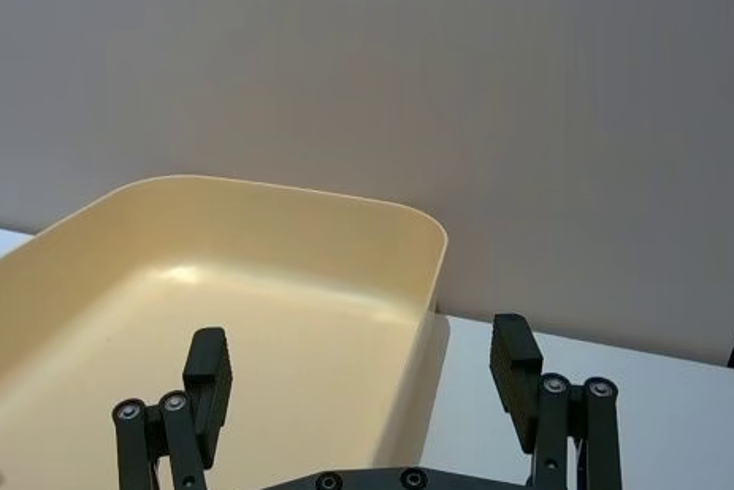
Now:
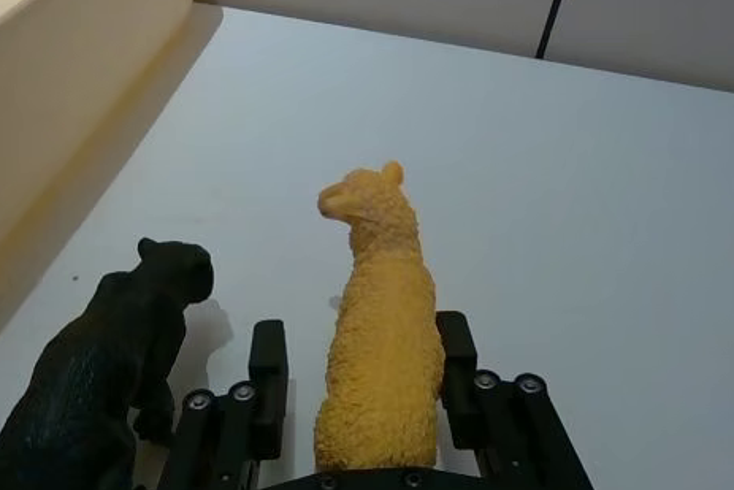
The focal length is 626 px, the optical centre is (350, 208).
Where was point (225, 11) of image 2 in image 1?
[449, 320]
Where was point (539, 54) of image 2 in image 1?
[731, 363]
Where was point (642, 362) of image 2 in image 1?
out of view
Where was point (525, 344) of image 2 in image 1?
out of view
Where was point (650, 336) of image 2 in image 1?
out of view
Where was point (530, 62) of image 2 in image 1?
[725, 371]
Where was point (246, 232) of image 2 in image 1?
out of view
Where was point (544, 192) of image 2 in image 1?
out of view
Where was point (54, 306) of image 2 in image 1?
out of view
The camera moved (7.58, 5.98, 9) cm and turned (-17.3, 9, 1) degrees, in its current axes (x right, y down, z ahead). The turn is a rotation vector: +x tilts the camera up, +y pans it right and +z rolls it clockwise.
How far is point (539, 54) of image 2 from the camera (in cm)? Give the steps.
Same point in image 1: (731, 363)
Lens distortion: small
Corrected for the turn = (731, 363) rotated by (17.3, -9, -1) degrees = (600, 161)
Shift in y = 161 - 54 = 107 px
Pixels from centre = 161 - 208 = -47 px
Depth = (focal length * move down - pixels from centre * move ahead) / shift = (626 * 5.98 - (-47) * 9) / 107 = (3743.48 - (-423)) / 107 = 4166.48 / 107 = 38.9 cm
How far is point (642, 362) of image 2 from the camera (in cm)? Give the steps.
Same point in image 1: out of view, so can't triangulate
Estimated depth ~ 21.9 cm
